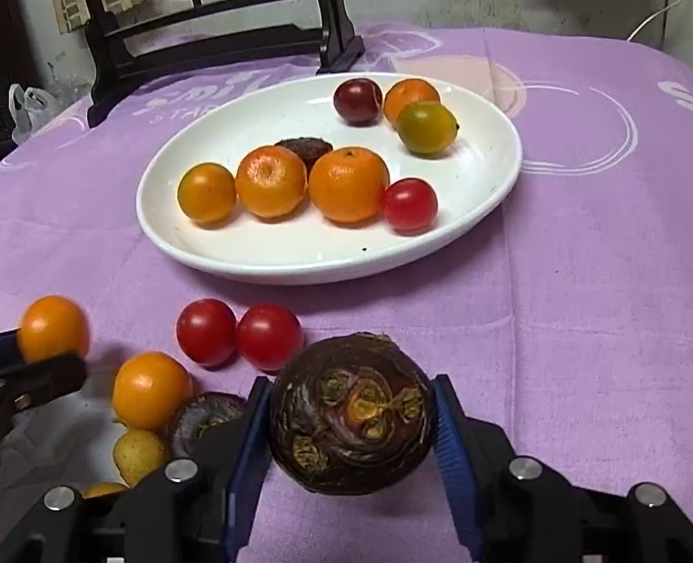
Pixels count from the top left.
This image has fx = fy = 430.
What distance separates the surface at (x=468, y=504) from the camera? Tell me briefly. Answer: Looks like 75 mm.
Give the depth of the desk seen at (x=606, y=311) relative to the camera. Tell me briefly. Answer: Around 181 mm.
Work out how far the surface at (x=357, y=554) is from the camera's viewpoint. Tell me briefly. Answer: The depth is 133 mm.
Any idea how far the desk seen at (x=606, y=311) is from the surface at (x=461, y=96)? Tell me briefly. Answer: About 204 mm.
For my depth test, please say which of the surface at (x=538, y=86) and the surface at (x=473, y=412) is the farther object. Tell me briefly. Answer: That's the surface at (x=538, y=86).
